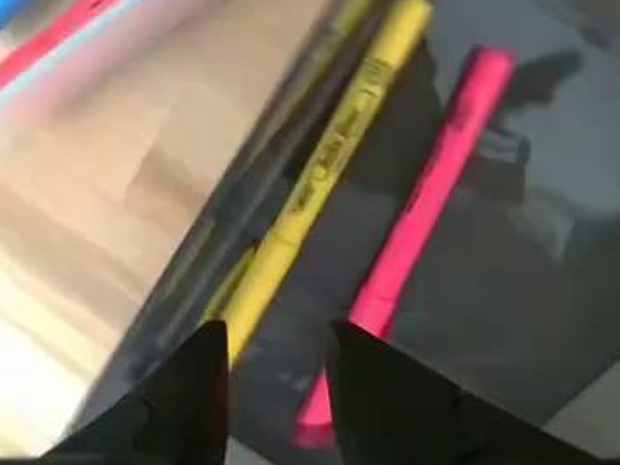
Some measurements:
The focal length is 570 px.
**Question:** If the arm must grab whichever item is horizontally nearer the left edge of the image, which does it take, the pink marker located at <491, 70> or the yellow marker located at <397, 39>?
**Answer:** the yellow marker

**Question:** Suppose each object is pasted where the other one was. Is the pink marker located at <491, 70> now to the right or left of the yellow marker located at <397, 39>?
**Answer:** left

